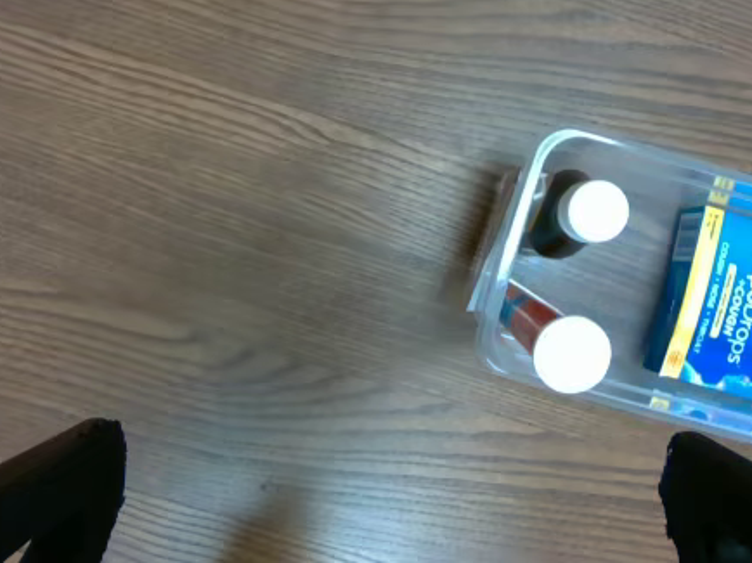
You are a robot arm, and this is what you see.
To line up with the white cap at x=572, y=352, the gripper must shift right.
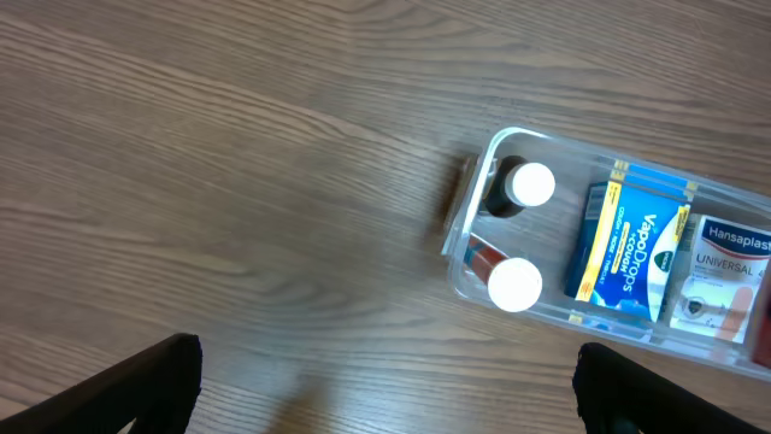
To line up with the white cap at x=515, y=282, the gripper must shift right.
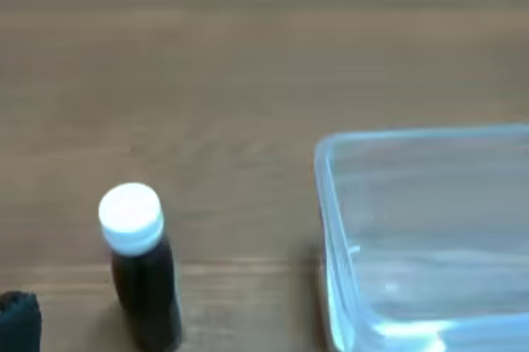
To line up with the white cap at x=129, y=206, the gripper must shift left.
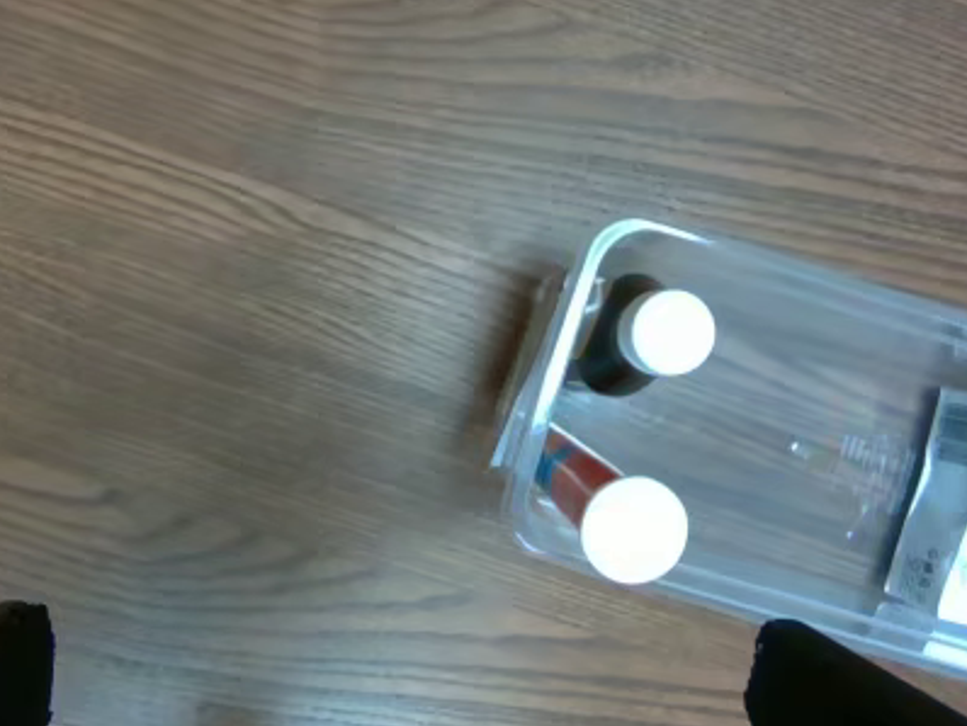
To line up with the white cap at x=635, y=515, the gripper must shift right.
